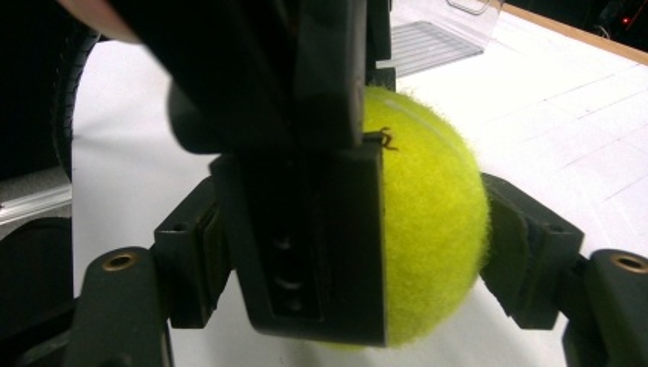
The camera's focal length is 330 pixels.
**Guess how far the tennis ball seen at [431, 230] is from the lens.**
approximately 5.5cm

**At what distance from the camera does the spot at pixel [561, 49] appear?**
approximately 33.9cm

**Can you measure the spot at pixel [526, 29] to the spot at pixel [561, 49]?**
approximately 5.4cm

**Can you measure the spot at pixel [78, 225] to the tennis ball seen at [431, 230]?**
approximately 18.5cm

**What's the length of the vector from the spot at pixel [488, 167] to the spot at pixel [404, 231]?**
approximately 18.1cm

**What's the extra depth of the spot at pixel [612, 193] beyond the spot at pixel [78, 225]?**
approximately 2.7cm

